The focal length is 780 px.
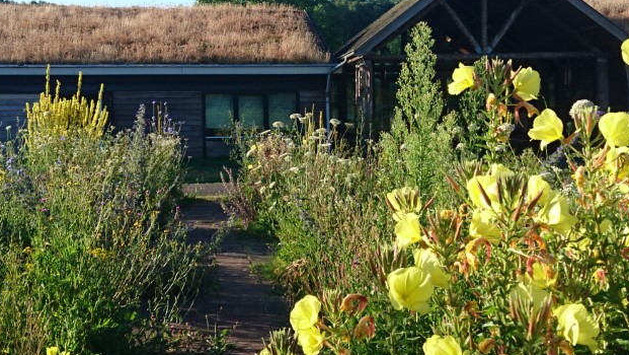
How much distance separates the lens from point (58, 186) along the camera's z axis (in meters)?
5.26

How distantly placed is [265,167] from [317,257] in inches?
139

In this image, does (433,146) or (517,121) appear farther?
(433,146)

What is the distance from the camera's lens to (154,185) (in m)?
7.94

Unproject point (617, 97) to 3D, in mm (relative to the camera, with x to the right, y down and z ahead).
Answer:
(6393, -1703, 16693)

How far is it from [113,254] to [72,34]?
50.4ft

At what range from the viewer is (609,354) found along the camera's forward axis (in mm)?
1946

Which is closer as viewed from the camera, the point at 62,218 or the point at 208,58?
the point at 62,218

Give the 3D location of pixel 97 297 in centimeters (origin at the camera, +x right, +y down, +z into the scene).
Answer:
(-104, 57, 377)

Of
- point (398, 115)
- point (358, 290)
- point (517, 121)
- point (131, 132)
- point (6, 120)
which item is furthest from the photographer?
point (6, 120)

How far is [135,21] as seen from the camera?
1995cm

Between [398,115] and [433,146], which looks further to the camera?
[398,115]

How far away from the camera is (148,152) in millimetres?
8735

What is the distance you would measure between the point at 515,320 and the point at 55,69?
647 inches

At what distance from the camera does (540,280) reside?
1904 millimetres

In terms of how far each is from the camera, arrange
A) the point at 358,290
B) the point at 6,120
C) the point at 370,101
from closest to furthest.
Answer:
the point at 358,290
the point at 370,101
the point at 6,120

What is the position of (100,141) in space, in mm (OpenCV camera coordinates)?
(-2124, -361, 7689)

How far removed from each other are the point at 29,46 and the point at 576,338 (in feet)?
57.7

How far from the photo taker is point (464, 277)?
2138mm

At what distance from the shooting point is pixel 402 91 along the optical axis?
5837mm

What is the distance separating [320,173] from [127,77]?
12.0 meters

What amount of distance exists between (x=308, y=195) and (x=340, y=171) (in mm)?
465

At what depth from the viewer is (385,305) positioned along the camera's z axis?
9.42 ft
